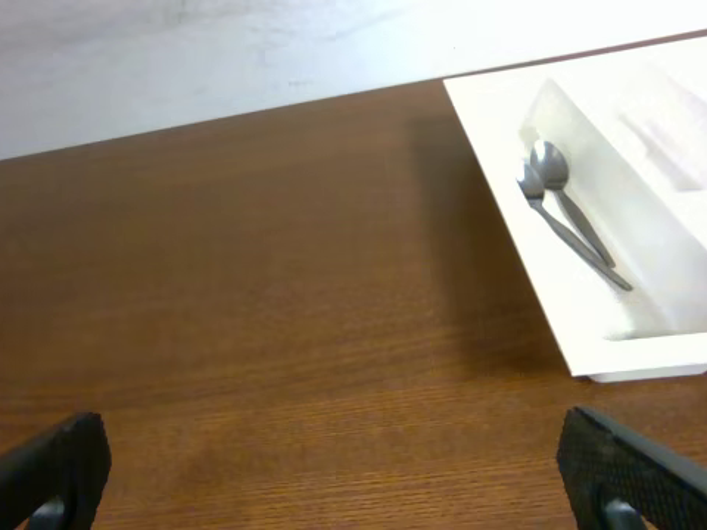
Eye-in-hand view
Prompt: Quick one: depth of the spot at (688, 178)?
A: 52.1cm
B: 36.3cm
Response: B

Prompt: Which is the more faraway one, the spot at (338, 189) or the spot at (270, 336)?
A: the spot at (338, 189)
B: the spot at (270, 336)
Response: A

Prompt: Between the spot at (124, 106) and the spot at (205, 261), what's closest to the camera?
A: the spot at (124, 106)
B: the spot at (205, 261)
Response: B

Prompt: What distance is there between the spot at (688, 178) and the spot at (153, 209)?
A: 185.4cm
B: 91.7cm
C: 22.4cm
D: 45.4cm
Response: D

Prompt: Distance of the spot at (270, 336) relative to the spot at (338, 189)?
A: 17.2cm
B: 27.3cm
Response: A

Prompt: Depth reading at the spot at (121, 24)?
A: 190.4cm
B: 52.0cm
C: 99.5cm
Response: B

